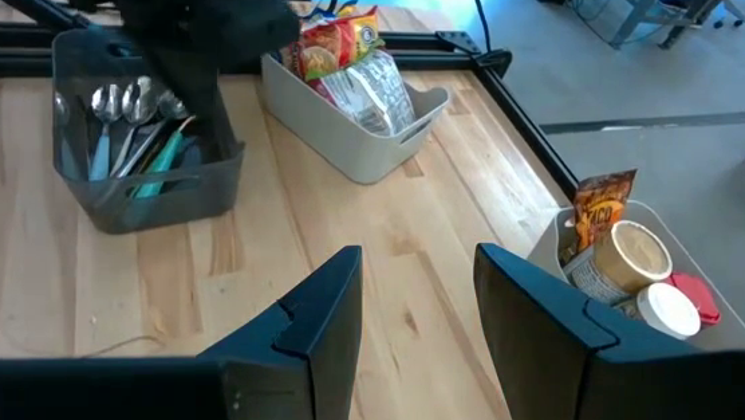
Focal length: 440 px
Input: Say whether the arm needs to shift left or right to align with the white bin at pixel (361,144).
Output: left
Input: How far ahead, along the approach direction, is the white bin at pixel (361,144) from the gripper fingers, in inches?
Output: 13
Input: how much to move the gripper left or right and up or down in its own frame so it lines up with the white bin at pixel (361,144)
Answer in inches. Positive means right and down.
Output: [-1, 2]
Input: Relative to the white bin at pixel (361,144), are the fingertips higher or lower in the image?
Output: lower
